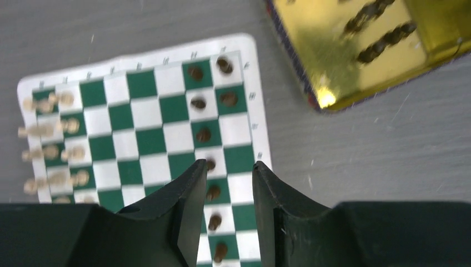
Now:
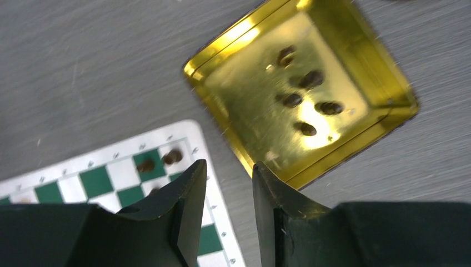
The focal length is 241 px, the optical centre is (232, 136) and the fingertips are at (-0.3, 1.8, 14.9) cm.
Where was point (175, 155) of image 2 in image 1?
[225, 67]
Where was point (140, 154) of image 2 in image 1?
[190, 63]
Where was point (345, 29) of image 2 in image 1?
out of view
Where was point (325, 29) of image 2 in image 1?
out of view
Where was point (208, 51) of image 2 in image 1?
out of view
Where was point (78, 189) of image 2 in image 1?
[123, 90]
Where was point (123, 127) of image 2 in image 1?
[178, 33]
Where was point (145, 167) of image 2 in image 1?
[192, 77]
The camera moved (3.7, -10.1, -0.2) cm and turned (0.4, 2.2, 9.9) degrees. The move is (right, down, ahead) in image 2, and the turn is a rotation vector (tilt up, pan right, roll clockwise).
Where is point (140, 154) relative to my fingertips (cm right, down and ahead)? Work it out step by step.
In image 1: (190, 63)
Lens distortion: small
With the camera's turn undone = (190, 63) rotated by (-0.4, -2.2, -9.9) degrees = (169, 73)
Parallax in y = 73 - 154 = -81 px
Pixels from centre = 73 - 136 = -63 px
Depth = (focal length * move down - pixels from centre * move ahead) / parallax = (241 * (-10.1) - (-63) * (-0.2)) / (-81) = (-2434.1 - 12.6) / (-81) = -2446.7 / (-81) = 30.2 cm
Right of the camera = (x - centre x) * depth / focal length = (140 - 232) * 30.2 / 241 = -11.5 cm
Down from the camera = (y - centre y) * depth / focal length = (154 - 136) * 30.2 / 241 = 2.3 cm
From the fingertips = (right, down, depth) - fingertips = (-11.5, 2.3, 30.2) - (-0.3, 1.8, 14.9) = (-11.2, 0.5, 15.3) cm
Between the fingers? no
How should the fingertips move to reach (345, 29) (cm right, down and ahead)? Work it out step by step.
In image 1: out of view, so can't triangulate
Depth: about 24.7 cm
Right of the camera: about 11.7 cm
Down from the camera: about -11.1 cm
From the fingertips = (right, down, depth) - fingertips = (11.7, -11.1, 24.7) - (-0.3, 1.8, 14.9) = (12.0, -12.9, 9.8) cm
Between the fingers? no
